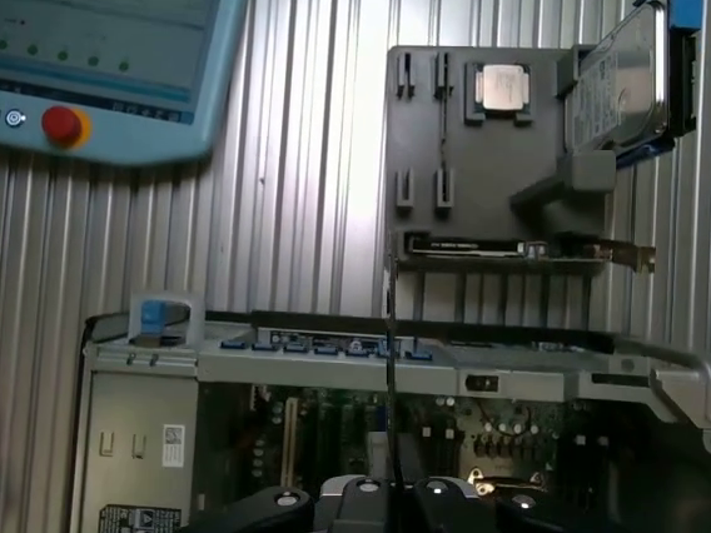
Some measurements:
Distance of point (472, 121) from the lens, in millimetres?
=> 463
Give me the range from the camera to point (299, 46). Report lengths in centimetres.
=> 47.3
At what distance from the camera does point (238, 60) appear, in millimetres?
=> 471
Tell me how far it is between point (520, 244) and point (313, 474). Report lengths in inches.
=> 10.6
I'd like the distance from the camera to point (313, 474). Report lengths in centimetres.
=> 44.0
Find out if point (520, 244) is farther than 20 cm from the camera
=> yes
